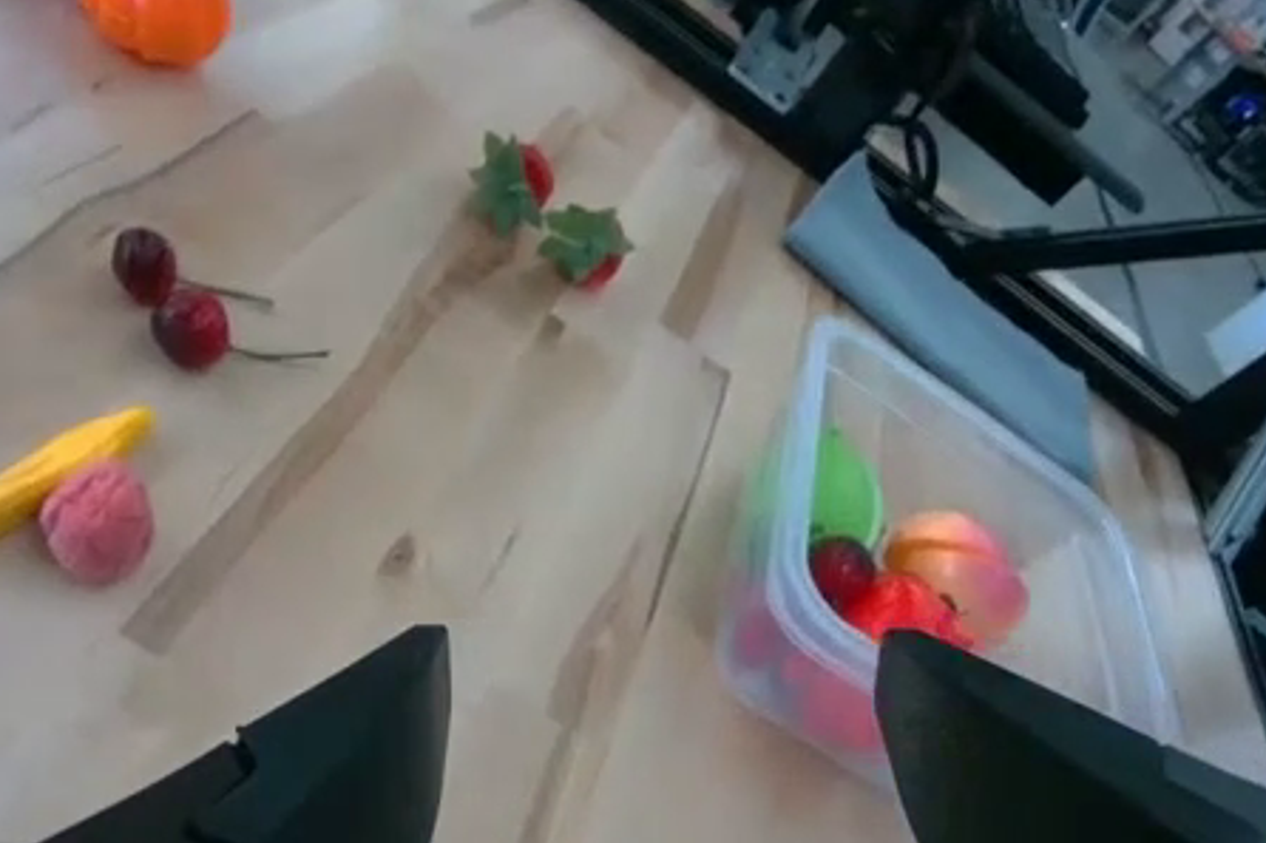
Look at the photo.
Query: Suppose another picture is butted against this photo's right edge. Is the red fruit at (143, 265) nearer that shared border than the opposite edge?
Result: no
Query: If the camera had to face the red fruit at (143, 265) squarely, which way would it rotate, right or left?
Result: left
